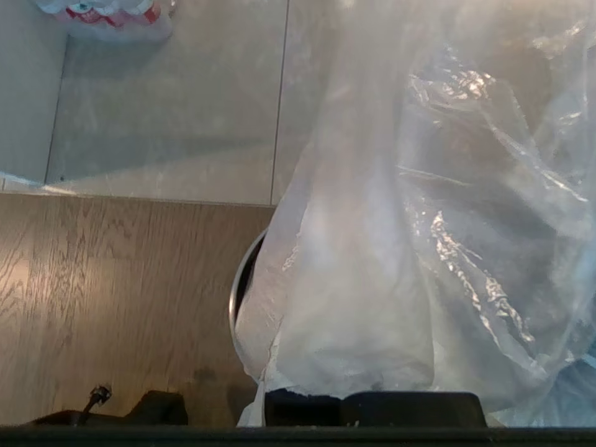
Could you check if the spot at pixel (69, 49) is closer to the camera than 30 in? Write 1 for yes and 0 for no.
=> 0
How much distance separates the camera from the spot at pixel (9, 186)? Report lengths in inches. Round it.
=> approximately 36 in
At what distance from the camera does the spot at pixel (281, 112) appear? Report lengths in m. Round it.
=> approximately 0.85 m
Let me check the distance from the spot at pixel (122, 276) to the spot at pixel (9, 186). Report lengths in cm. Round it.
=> approximately 34 cm
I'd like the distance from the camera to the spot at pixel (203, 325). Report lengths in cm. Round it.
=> approximately 82 cm
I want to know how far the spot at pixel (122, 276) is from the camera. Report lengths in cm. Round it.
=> approximately 86 cm
